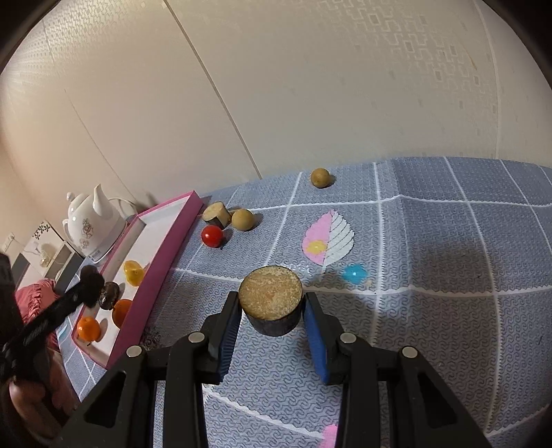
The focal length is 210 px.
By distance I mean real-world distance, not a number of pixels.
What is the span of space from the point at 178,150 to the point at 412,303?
40.7cm

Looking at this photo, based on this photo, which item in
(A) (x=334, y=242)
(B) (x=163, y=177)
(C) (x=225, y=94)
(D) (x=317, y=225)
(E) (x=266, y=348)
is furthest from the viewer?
(B) (x=163, y=177)

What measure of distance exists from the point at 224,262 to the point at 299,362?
138 millimetres

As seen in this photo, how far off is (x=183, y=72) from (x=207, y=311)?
32.6 cm

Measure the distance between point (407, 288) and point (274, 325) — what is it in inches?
3.92

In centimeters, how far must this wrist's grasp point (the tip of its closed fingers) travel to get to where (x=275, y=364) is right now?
5.2

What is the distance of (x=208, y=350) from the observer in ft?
0.24

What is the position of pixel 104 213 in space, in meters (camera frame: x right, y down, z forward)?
(-0.393, -0.063, 0.382)

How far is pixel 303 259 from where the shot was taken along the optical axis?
190 mm

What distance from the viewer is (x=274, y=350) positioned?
0.14 metres

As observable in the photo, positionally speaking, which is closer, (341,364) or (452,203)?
(341,364)

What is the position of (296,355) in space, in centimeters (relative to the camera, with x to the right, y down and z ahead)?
(1.7, 8.0, 13.2)

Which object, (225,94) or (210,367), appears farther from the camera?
(225,94)

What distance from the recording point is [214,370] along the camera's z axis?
6.4 centimetres

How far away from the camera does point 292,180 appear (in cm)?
29.1

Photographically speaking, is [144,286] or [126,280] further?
[126,280]

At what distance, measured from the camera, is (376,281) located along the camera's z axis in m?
0.14

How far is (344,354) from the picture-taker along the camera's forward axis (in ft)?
0.23

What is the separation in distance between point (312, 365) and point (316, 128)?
0.27 meters

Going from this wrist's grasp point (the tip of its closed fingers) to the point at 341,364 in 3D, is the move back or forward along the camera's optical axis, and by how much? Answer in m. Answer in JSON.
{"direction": "back", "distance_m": 0.062}

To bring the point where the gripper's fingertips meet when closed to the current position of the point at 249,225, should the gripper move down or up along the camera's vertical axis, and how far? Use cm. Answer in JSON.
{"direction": "up", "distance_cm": 5.3}

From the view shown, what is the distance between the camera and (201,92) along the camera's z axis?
0.25m

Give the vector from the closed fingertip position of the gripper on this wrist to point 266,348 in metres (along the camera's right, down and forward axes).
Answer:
(-0.005, 0.044, 0.015)

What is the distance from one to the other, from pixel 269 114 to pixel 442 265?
26.7cm

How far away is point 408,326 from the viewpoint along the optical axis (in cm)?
11.1

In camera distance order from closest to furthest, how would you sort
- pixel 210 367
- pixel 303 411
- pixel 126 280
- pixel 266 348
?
pixel 210 367
pixel 303 411
pixel 266 348
pixel 126 280

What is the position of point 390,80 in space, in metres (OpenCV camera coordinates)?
(0.138, -0.186, 0.165)
